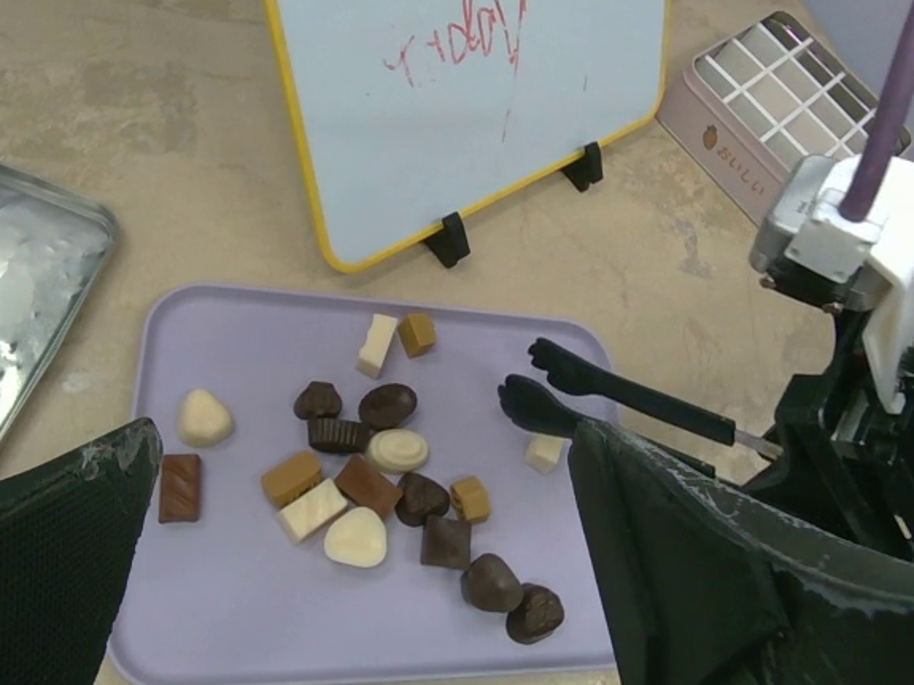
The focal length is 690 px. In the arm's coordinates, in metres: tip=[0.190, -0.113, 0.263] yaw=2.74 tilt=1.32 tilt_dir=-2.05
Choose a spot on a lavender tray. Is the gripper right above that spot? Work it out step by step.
Lavender tray: pixel (224, 615)
Spot straight below the gripper: (271, 576)
Error right in the picture ≈ -0.022 m
Error up in the picture ≈ -0.020 m
Picture right, in the arm's axes = (cos(yaw), sin(yaw)) = (cos(2.74), sin(2.74)) = (-0.920, 0.391)
Picture up, in the arm's axes = (-sin(yaw), cos(yaw)) = (-0.391, -0.920)
Move = error right × picture right + error up × picture up = -0.022 × (-0.920, 0.391) + (-0.020) × (-0.391, -0.920) = (0.028, 0.010) m
Target = tip + move = (0.190, -0.113) + (0.028, 0.010) = (0.218, -0.103) m
Distance to move = √(0.028² + 0.010²) = 0.030 m
Lined up (within 0.02 m)? 0.030 ≥ 0.02, so no
